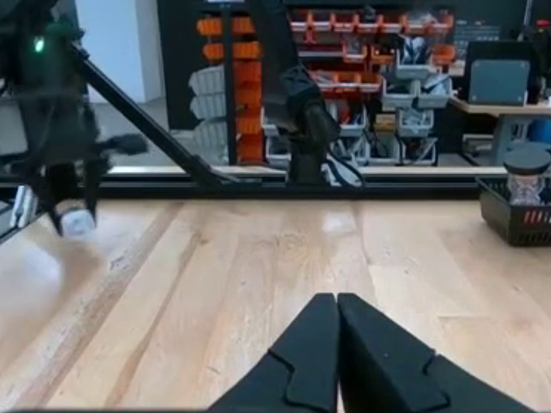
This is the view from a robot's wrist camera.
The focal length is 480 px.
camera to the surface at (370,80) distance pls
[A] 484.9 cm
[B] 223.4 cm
B
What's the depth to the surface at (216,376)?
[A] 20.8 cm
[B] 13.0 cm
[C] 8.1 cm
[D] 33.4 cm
D
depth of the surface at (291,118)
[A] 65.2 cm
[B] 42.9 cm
A
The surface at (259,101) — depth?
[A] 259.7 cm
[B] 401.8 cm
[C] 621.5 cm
A
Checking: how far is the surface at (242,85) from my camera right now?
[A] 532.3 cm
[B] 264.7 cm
B
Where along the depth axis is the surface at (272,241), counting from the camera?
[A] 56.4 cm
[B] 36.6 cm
A
